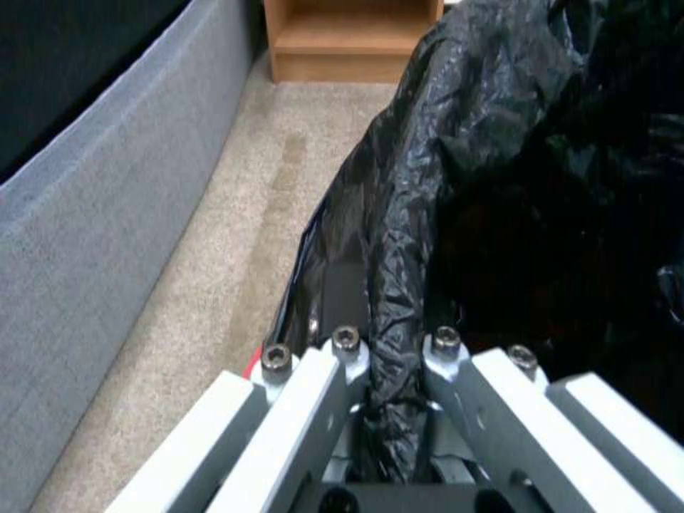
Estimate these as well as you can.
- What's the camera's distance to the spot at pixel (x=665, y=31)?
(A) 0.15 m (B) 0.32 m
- A
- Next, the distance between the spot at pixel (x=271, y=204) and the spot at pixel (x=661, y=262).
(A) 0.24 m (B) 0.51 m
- B
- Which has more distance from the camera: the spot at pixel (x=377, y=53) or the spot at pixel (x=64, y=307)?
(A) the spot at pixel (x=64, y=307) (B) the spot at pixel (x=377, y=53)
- B
